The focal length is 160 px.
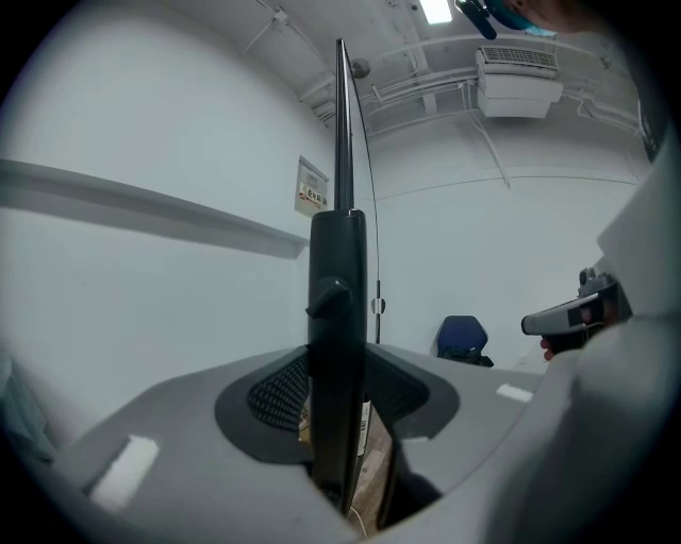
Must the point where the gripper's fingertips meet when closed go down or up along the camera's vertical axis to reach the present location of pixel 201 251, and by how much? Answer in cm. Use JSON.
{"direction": "up", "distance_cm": 15.9}

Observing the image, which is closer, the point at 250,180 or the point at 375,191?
the point at 250,180

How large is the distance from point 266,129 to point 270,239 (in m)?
0.86

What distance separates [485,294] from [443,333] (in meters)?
0.58

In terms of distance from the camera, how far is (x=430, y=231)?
1542mm

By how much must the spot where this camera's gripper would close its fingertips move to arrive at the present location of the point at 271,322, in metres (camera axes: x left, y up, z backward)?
(0.500, -0.329, -0.996)

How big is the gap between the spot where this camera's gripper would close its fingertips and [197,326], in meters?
0.95

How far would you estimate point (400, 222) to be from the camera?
1714 millimetres

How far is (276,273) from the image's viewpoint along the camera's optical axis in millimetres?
1179

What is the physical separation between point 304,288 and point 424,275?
3.936ft

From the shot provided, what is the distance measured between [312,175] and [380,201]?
2.879 feet

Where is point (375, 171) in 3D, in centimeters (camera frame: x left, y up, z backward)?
(-48.1, 131.4, -189.6)

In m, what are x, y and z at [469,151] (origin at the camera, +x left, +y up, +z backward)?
(-1.509, 1.380, -1.280)

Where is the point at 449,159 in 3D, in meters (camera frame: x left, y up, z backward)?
(-1.278, 1.283, -1.414)

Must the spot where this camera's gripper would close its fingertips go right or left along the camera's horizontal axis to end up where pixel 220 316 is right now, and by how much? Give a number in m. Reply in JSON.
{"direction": "left", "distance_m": 0.684}

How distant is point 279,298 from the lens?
1.19 meters

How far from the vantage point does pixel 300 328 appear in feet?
4.25

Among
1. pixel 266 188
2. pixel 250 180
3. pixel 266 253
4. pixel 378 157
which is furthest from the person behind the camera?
pixel 378 157

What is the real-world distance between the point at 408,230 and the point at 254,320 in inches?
66.55

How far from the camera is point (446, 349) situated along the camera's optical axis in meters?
1.17

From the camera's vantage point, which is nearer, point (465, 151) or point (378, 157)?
point (465, 151)

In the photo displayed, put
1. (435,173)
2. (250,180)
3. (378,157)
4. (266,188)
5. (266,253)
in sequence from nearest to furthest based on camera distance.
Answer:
(250,180), (266,188), (266,253), (435,173), (378,157)

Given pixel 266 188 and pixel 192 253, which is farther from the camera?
pixel 266 188

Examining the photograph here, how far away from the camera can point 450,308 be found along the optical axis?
1.40 m

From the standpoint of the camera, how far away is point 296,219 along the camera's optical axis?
1194mm

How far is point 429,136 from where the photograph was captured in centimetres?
151.6

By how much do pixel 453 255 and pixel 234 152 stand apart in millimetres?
1983
